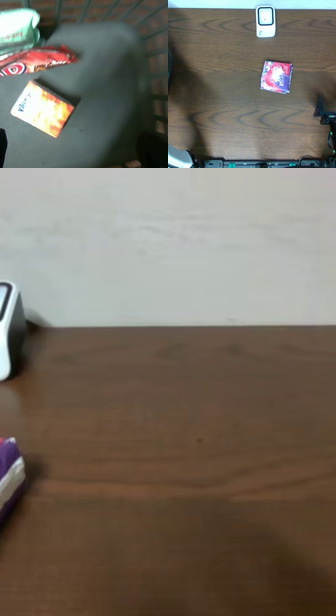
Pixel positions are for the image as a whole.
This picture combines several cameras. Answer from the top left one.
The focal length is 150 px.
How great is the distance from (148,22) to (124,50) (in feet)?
0.179

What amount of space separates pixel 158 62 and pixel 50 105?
0.584ft

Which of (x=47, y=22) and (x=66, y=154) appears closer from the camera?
(x=47, y=22)

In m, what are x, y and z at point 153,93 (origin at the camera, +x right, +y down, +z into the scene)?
(0.117, 0.015, 0.267)

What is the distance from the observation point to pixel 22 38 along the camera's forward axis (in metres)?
0.174

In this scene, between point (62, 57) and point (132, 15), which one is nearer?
point (62, 57)

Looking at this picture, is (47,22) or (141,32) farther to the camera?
(141,32)

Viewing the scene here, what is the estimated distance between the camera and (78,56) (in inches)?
9.62

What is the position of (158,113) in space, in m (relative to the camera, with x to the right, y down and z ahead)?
(0.123, 0.049, 0.261)

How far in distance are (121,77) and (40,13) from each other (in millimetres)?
164

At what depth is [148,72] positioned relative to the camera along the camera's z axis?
0.270m

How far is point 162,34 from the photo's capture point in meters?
0.229

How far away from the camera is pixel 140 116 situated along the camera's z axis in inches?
10.78

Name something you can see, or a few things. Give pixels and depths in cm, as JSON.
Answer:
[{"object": "small orange-and-white cardboard pack", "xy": [42, 108], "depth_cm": 20.3}, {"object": "shiny red foil wrapper", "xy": [9, 67], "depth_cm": 20.2}]

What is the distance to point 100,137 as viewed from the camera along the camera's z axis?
254mm

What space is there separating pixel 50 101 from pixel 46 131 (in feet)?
0.139

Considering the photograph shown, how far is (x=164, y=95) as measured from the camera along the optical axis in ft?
0.811

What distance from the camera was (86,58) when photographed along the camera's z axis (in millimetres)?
248
